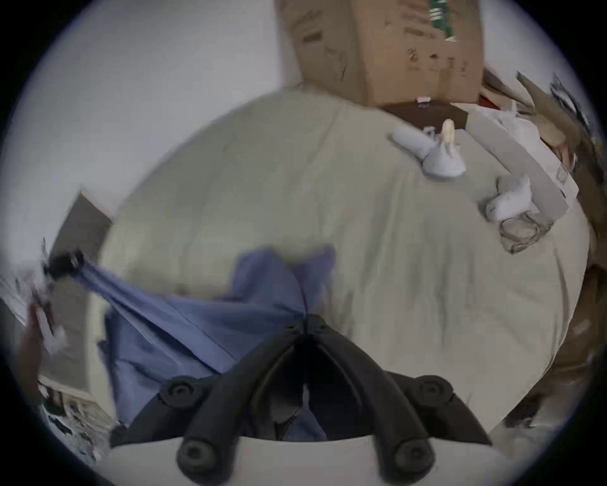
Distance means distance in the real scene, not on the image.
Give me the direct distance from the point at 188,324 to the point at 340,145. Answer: 36.3 cm.
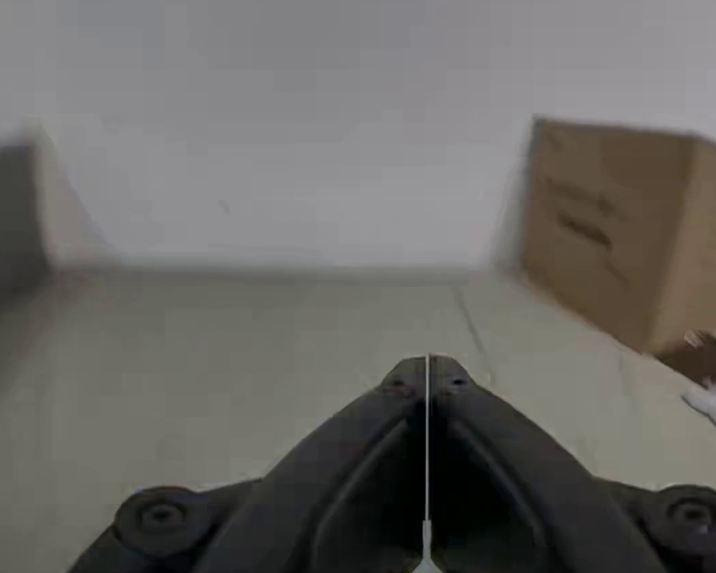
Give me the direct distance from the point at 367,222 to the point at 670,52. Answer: 142.6 cm.
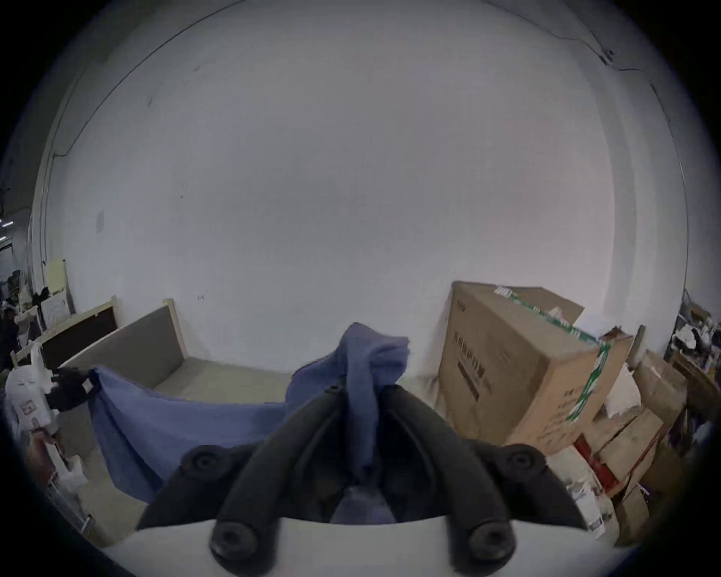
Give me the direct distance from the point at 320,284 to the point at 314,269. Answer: 7.1 cm.
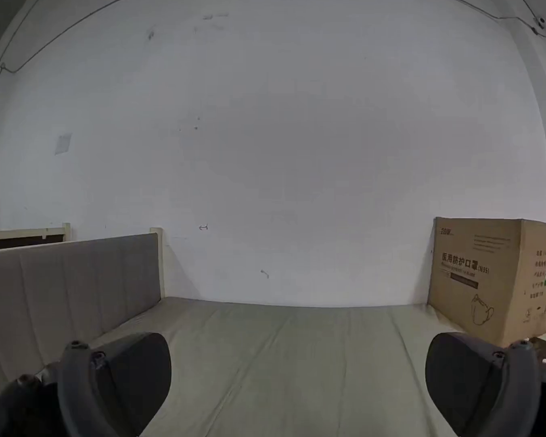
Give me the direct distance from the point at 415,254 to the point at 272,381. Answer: 99.8 cm.
